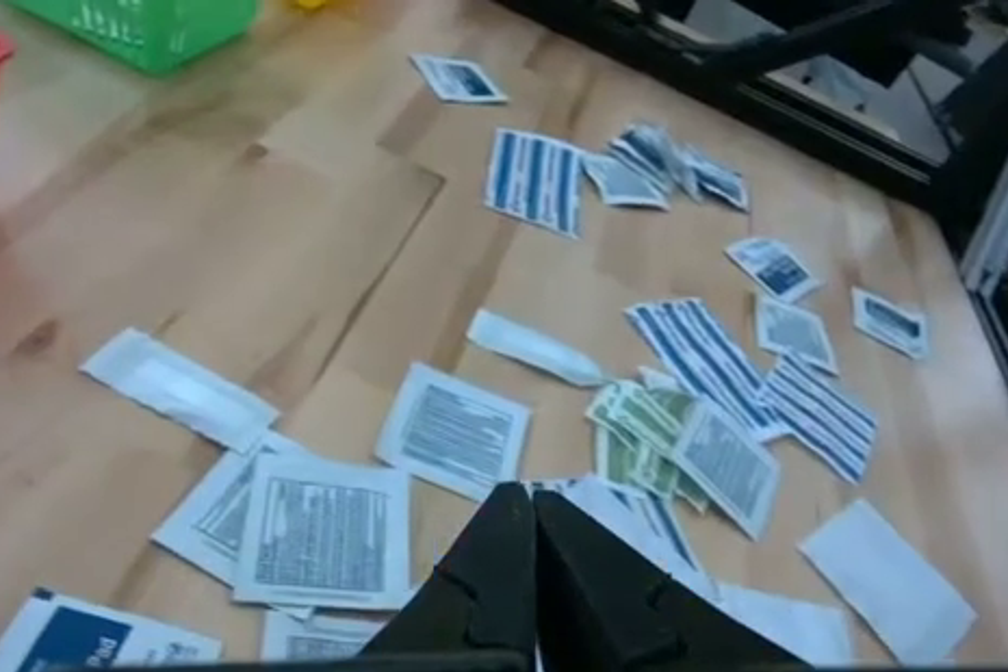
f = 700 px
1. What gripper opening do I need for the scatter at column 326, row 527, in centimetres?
~5.0 centimetres
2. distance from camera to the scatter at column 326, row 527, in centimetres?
~21.4 centimetres
